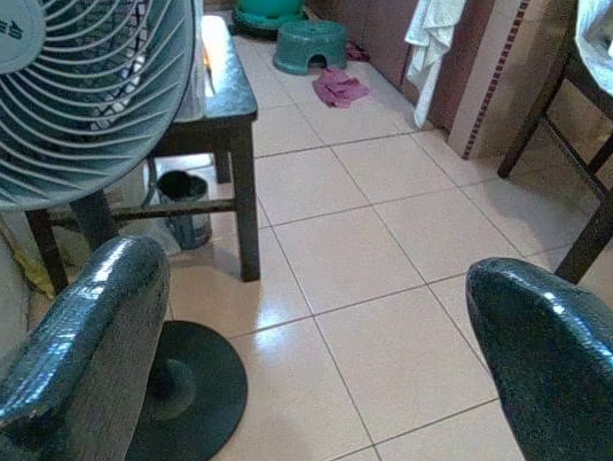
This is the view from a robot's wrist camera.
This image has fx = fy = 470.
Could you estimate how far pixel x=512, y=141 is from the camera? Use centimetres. 129.6 cm
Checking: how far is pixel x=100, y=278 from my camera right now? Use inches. 2.9 in
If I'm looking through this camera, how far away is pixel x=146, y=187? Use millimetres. 915 mm
